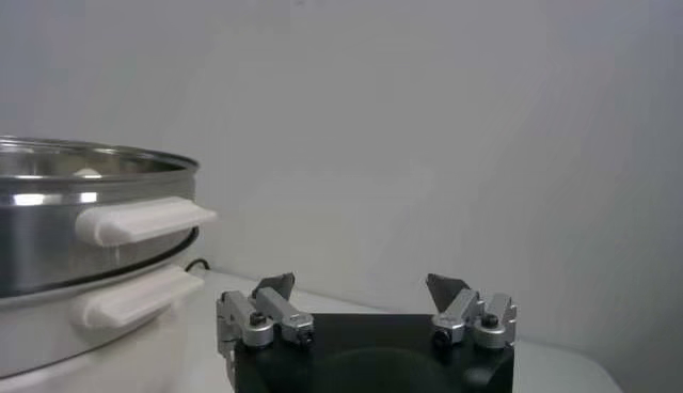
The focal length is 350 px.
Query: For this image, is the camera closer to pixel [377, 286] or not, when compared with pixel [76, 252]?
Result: No
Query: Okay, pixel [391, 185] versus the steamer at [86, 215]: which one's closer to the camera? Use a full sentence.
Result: For pixel [391, 185] versus the steamer at [86, 215], closer to the camera is the steamer at [86, 215].
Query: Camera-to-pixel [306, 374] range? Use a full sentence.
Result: Relative to the camera, pixel [306, 374] sits at a depth of 12.4 cm.
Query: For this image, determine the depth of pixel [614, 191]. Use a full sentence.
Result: The estimated depth of pixel [614, 191] from the camera is 46.3 cm.
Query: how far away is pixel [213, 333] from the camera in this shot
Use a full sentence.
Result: The camera sees pixel [213, 333] at a depth of 45.1 cm.
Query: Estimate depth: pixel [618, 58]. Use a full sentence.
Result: Pixel [618, 58] has a depth from the camera of 43.9 cm.
